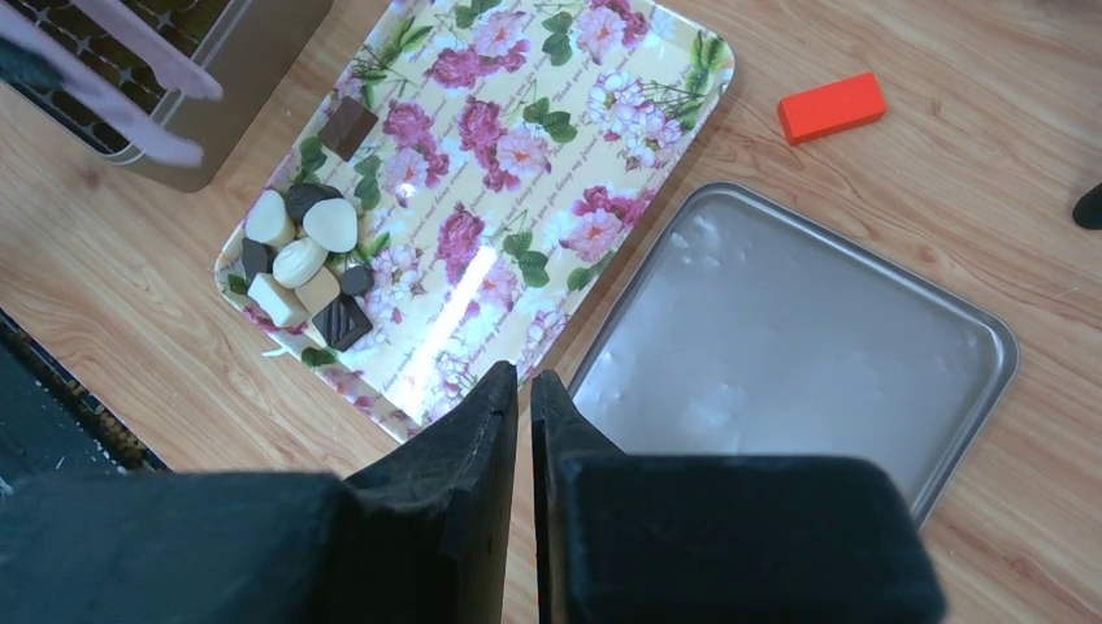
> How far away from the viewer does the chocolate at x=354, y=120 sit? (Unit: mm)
The chocolate at x=354, y=120 is at a depth of 351 mm.
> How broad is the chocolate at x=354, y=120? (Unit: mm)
The true width of the chocolate at x=354, y=120 is 25 mm.
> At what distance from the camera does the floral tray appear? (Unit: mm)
Seen from the camera, the floral tray lies at a depth of 343 mm.
